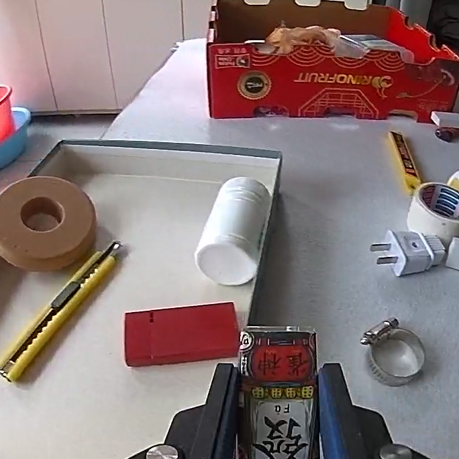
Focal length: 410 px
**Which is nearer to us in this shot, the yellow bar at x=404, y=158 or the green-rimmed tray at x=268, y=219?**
green-rimmed tray

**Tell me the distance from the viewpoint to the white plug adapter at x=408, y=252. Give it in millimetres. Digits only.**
281

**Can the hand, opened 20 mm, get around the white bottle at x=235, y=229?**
nope

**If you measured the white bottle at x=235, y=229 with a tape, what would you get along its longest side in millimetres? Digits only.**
77

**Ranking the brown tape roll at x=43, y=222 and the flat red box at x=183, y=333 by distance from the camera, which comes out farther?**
brown tape roll

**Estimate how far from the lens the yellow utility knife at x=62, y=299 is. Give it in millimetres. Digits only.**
240

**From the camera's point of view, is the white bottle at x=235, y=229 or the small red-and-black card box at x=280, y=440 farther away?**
white bottle

